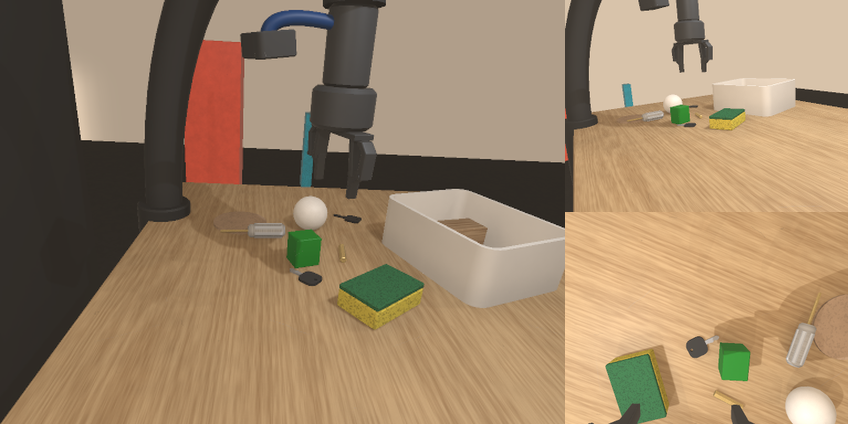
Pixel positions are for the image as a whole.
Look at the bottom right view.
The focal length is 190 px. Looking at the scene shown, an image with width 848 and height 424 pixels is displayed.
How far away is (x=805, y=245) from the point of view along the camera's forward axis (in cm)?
26.0

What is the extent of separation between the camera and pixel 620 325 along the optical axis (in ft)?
0.845

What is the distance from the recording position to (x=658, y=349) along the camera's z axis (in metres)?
0.264

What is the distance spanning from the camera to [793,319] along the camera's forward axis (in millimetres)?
270

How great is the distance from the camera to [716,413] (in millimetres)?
280

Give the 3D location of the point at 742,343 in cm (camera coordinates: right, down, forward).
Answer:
(5.0, 3.6, 27.0)

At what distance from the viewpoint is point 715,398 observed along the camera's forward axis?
27.7 cm

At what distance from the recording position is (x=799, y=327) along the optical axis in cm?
25.8

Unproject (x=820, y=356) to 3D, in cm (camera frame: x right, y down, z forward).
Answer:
(15.9, 5.5, 27.8)

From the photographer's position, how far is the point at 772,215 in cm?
25.3
